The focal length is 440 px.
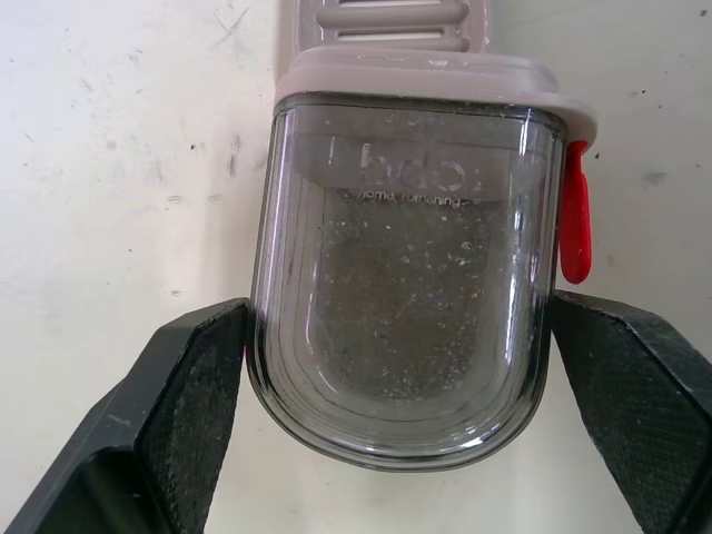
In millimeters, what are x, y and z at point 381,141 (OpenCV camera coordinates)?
(5, -27, 93)

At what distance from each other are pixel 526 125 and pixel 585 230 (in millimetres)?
33

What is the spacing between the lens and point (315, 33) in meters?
0.111

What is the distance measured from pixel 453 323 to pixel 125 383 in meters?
0.061

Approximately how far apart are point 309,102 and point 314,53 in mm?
11

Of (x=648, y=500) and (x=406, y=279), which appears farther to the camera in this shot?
(x=406, y=279)

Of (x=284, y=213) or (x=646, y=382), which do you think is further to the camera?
(x=284, y=213)

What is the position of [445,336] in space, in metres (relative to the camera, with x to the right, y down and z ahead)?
(0.018, 0.014, 0.091)

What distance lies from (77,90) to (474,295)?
0.137 metres

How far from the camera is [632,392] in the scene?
6.9 centimetres

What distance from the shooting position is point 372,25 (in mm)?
110

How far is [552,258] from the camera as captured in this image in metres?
0.093

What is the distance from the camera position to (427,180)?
0.298ft

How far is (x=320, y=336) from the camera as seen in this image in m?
0.091

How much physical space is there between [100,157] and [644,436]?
0.503 ft

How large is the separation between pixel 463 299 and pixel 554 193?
0.099ft

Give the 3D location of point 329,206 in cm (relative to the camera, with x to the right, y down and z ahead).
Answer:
(-0.6, -1.3, 9.2)

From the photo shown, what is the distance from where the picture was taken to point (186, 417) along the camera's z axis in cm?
6.7

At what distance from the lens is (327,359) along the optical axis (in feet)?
0.300

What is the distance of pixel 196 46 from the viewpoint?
5.19 inches

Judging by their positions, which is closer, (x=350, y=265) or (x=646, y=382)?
(x=646, y=382)
